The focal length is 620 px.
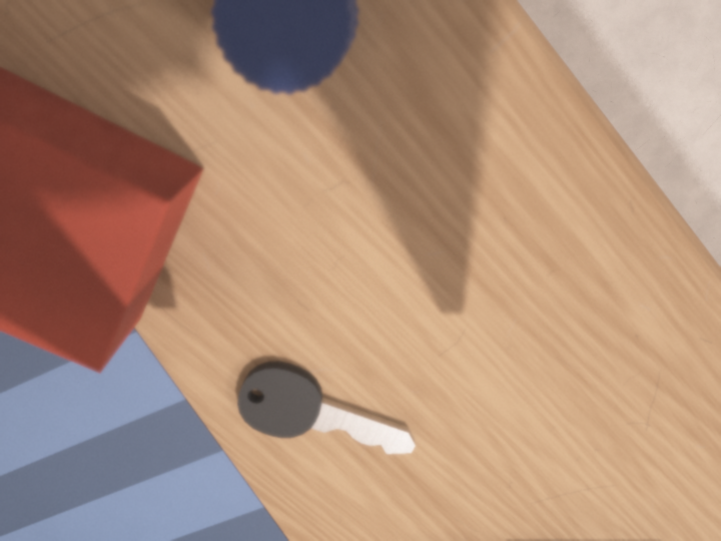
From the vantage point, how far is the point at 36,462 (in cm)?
15.9

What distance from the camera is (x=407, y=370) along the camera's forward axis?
14.3 centimetres

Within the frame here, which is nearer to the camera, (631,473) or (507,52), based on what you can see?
(507,52)

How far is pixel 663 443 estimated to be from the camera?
149mm

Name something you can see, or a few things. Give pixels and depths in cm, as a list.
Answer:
- cap (284,40): 8.9 cm
- key (307,409): 14.5 cm

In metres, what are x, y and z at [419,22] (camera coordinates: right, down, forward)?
(0.011, -0.045, 0.112)

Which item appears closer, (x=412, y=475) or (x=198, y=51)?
(x=198, y=51)

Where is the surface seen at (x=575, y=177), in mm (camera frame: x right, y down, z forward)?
(43, -18, 123)

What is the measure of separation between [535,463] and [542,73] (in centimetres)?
9.3

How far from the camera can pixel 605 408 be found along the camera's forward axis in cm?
14.5

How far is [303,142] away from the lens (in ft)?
0.401

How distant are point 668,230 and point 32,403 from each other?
15.0 cm

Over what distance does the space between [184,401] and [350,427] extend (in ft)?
0.132

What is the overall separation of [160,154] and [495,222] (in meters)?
0.068

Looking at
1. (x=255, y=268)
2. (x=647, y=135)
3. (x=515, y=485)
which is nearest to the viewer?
(x=255, y=268)

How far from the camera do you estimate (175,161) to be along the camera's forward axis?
0.120m

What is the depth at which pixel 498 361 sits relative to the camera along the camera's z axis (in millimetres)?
141

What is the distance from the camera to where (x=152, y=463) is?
0.157 meters
